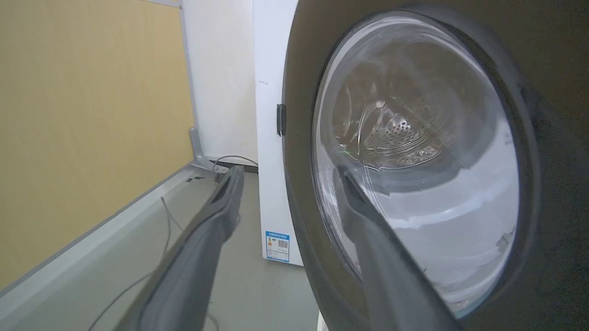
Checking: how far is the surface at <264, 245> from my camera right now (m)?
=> Approximately 0.65 m.
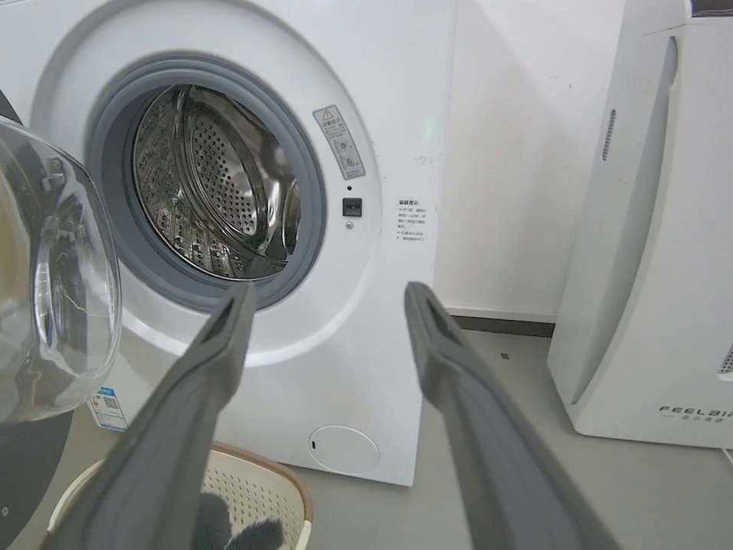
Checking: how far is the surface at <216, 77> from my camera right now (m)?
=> Approximately 0.39 m.
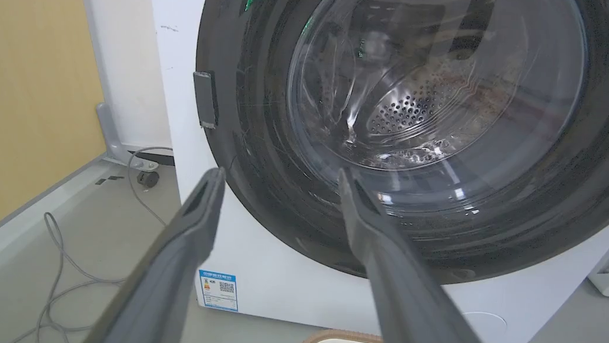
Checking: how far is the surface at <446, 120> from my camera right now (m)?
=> Approximately 0.37 m.
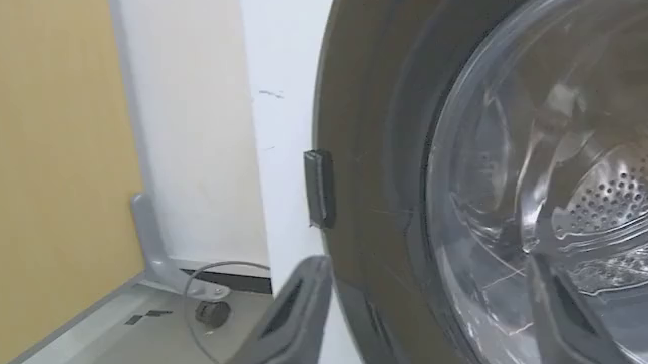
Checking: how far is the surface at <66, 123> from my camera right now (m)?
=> Approximately 0.97 m.
